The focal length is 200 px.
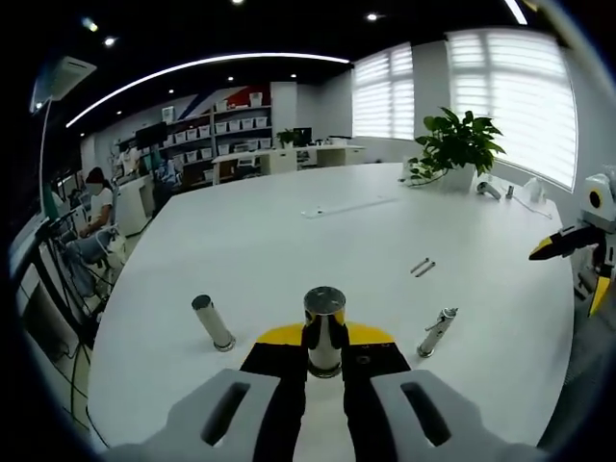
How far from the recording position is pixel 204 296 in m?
0.15

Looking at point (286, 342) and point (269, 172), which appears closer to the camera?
point (286, 342)

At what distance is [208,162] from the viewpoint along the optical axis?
408.4 cm

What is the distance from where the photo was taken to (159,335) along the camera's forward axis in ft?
0.55

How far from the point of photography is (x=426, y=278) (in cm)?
26.1

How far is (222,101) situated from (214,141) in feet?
3.55

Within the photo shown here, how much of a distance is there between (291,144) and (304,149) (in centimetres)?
32.7

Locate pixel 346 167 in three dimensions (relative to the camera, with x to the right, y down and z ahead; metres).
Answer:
(0.140, -0.373, 1.081)

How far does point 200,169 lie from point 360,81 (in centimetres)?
406.8

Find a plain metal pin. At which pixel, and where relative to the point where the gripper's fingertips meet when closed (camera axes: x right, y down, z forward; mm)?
(324, 312), offset (-2, -23, -26)

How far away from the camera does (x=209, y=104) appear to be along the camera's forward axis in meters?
3.84

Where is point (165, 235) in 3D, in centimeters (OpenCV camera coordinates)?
(-38.9, -0.1, 40.3)

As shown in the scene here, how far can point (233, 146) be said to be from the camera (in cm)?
416.7

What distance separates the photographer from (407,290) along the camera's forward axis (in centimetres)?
24.4

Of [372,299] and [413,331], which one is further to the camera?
[372,299]

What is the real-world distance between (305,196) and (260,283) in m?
0.39

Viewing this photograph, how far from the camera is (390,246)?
341mm

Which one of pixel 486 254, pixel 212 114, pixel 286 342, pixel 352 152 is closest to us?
pixel 286 342
